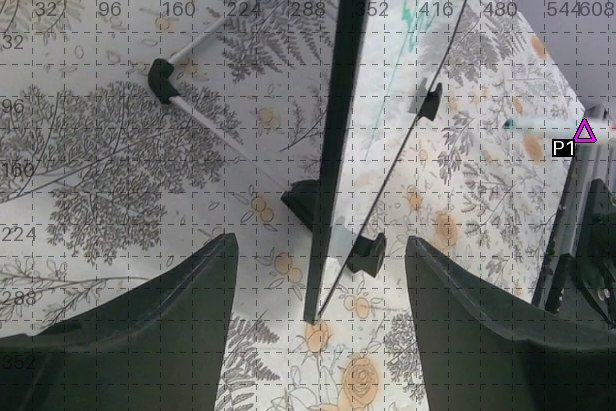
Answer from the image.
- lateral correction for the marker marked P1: right
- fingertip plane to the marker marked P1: 48 mm
